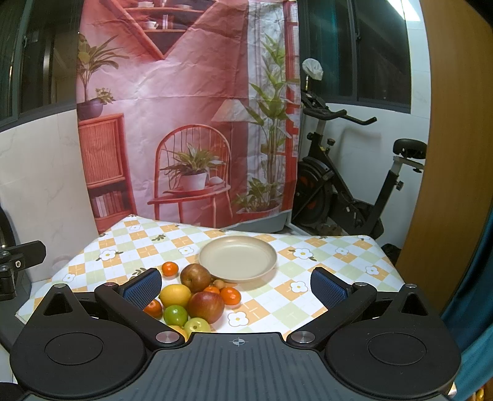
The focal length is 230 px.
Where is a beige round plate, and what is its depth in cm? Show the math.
Pixel: (235, 258)
Edges: (199, 259), (276, 259)
Apparent size = 276 - 199 = 77 px
Actual size ≈ 19.7 cm
Distance = focal length × actual size / apparent size = 230 × 19.7 / 77 = 58.8 cm
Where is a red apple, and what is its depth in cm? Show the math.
Pixel: (206, 305)
Edges: (189, 300), (223, 312)
Apparent size = √((223 - 189)² + (312 - 300)²) = 36 px
Actual size ≈ 6.5 cm
Distance = focal length × actual size / apparent size = 230 × 6.5 / 36 = 41.5 cm
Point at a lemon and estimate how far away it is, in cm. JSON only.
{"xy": [173, 294], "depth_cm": 41.8}
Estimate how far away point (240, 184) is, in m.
1.331
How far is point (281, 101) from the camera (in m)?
1.258
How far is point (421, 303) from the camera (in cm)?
6.2
